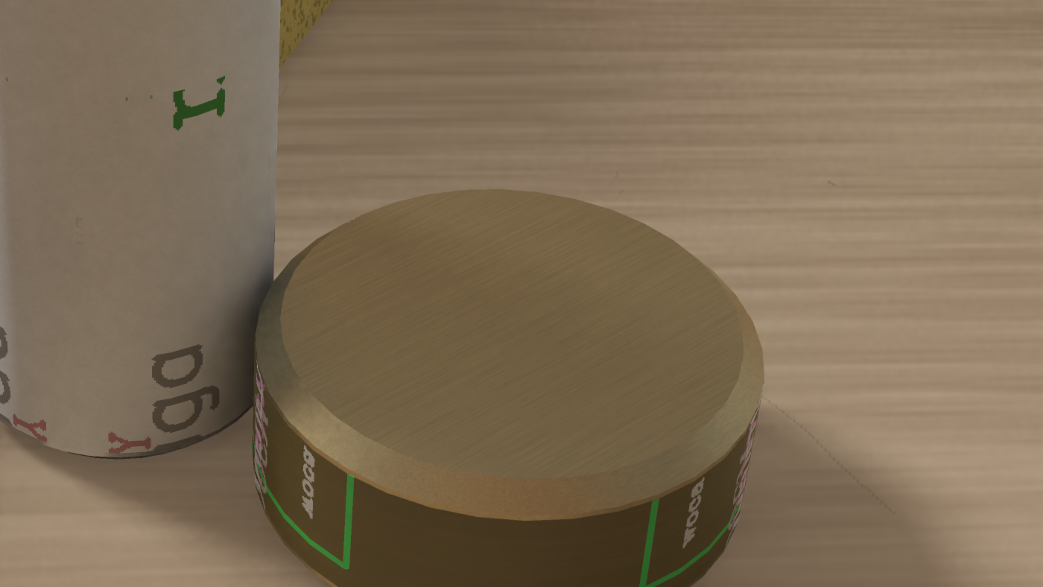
Looking through the camera, the can at pixel [503, 398] is about 395 mm away.
The spot at [882, 562] is at a depth of 423 mm.
The vector from the can at pixel [503, 398] to the spot at [192, 575] has a length of 60 mm.
As for the spot at [736, 495] and the spot at [907, 150], the farther away is the spot at [907, 150].
From the lens, the spot at [192, 575] is about 407 mm away.
